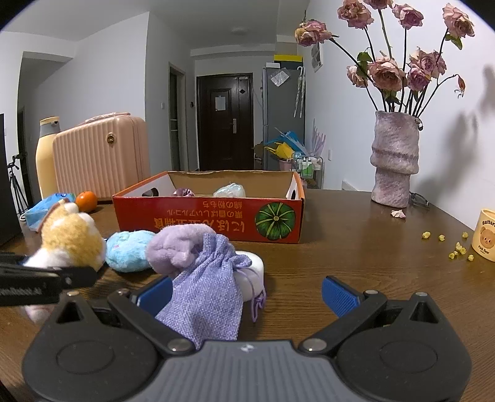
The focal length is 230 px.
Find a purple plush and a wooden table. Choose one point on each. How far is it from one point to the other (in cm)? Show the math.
Purple plush: pixel (176, 247), depth ≈ 21.3 cm
Wooden table: pixel (355, 247), depth ≈ 32.9 cm
Gap across the image ≈ 23.6 cm
Depth gap = 32.9 − 21.3 = 11.6 cm
Straight-line distance = √(gap across the image² + depth gap²) = √(23.6² + 11.6²) = 26.3 cm
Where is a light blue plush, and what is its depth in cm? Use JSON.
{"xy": [129, 250], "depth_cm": 26.6}
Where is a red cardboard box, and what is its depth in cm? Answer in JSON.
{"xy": [216, 216], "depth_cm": 34.4}
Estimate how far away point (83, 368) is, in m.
0.037
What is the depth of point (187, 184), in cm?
57.0
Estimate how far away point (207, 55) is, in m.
3.751
